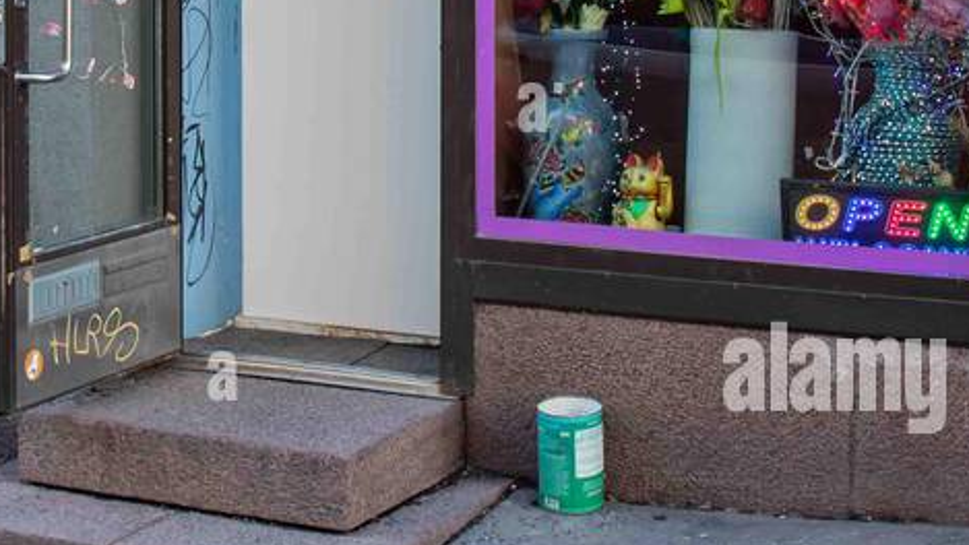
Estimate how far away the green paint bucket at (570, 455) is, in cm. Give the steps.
Opposite edges: (570, 396), (570, 515)
Physical span ≈ 32.3 cm
Span in pixels = 515 - 396 = 119 px
Focal length ≈ 2400 px
Distance from the camera = focal length · physical span / span in pixels = 2400 · 32.3 / 119 = 651.4 cm
